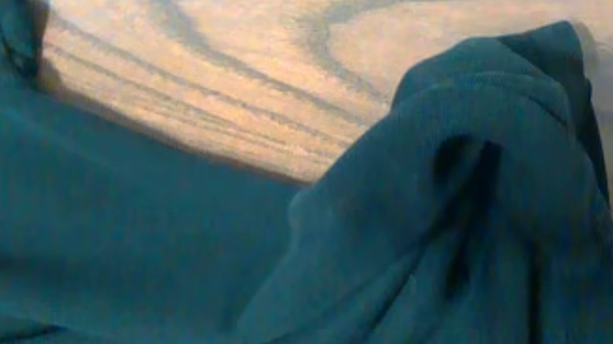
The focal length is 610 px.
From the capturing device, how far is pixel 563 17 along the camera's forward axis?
25.3 cm

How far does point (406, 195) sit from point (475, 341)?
0.186 feet

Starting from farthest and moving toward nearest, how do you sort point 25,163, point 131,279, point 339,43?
point 25,163 → point 339,43 → point 131,279

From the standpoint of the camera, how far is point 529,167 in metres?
0.201

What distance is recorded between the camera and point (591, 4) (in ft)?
0.826

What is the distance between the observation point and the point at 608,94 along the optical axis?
235 mm

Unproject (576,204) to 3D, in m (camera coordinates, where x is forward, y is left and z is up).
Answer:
(0.200, -0.092, -0.011)

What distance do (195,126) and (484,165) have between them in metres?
0.138

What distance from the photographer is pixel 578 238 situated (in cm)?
20.5

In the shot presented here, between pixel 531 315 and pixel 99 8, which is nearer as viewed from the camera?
pixel 531 315

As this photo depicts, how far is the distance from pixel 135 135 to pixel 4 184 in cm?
7.0

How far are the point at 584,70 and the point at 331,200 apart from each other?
11.8 cm

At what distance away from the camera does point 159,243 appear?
0.265m

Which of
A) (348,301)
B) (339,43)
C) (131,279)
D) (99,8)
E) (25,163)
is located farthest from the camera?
(99,8)

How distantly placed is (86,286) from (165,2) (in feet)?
0.497

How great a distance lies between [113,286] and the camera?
263mm

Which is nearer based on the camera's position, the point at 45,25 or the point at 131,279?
the point at 131,279

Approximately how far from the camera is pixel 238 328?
23.6 centimetres

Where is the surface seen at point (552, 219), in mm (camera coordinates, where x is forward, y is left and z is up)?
(206, -86, -17)

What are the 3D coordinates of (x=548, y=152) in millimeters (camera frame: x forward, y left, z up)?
(196, -80, 6)

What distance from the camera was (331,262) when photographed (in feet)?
0.741

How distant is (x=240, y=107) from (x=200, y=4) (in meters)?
0.068

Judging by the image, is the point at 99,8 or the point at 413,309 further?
the point at 99,8
